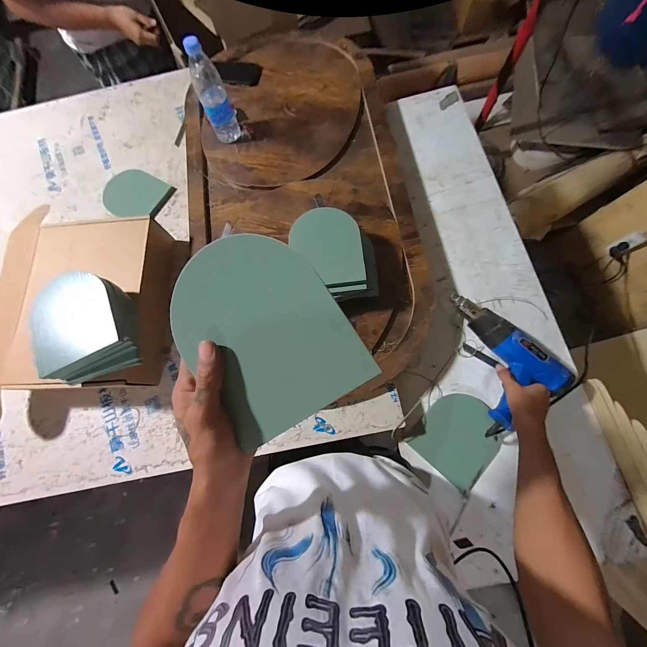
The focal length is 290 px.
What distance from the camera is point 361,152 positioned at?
75.5 cm

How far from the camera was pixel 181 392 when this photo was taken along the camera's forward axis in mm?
268

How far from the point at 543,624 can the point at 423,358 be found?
0.443 m

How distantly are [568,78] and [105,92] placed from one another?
6.583ft

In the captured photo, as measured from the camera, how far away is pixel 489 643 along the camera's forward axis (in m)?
0.187

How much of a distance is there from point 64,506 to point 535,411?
6.273 ft

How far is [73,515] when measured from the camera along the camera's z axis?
1.329 m

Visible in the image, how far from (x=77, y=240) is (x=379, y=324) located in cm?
71.3

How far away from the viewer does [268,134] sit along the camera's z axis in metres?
0.778

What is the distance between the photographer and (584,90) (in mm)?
1381

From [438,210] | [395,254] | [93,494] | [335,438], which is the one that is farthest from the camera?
[93,494]

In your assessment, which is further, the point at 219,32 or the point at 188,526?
the point at 219,32

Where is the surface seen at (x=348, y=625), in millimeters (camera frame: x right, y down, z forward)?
(16, 202, 193)

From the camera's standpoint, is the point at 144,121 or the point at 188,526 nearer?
the point at 188,526

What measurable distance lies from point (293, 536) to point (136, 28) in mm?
1330

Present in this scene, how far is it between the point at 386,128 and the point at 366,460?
788mm

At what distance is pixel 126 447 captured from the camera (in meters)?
0.633

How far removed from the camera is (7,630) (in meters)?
1.270

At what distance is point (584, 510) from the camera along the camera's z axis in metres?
0.560

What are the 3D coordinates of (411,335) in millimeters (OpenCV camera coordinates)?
(187, 25, 614)

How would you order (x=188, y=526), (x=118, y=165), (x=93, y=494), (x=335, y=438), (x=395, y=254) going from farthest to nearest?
(x=93, y=494), (x=118, y=165), (x=395, y=254), (x=335, y=438), (x=188, y=526)

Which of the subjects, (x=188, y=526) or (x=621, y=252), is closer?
(x=188, y=526)

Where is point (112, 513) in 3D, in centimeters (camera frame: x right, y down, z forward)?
(-101.2, 91.2, 138.0)
